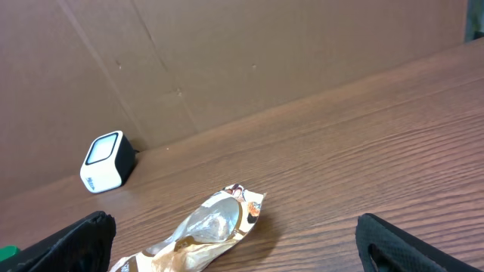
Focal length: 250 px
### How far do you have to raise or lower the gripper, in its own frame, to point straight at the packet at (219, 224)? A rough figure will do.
down 13 centimeters

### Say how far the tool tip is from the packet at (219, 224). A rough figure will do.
19 centimeters

